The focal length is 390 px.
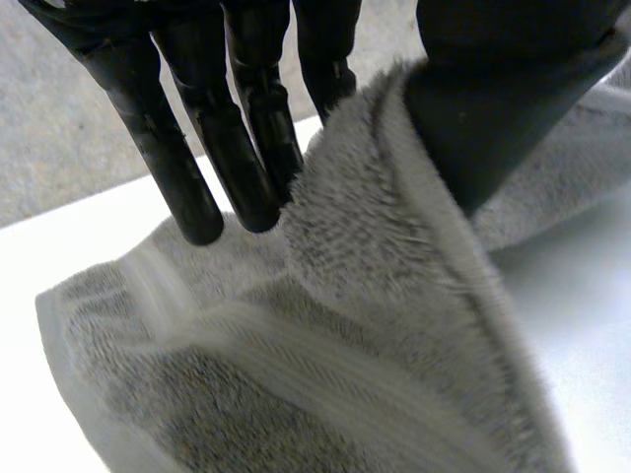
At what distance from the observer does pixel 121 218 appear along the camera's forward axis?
501 millimetres

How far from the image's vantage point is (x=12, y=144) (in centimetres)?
54.0

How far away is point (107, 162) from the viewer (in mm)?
601

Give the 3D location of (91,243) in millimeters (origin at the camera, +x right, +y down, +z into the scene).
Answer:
(-264, 5, 451)

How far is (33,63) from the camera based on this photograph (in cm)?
51.7

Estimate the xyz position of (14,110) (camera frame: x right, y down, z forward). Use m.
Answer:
(-0.415, -0.177, 0.527)

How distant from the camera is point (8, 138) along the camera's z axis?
53.6cm

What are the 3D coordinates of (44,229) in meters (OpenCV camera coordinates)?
(-0.372, -0.015, 0.526)

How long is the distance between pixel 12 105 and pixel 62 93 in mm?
64

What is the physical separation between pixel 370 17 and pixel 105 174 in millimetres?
538

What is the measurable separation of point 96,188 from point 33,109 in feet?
0.434

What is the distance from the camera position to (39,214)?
0.584 m

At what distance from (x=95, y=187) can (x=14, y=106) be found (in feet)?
0.472

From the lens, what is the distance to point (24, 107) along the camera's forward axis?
1.739ft

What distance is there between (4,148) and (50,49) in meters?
0.152

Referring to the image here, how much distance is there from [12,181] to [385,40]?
2.197ft

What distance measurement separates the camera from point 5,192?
1.826 ft

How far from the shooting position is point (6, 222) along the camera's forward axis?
1.867ft
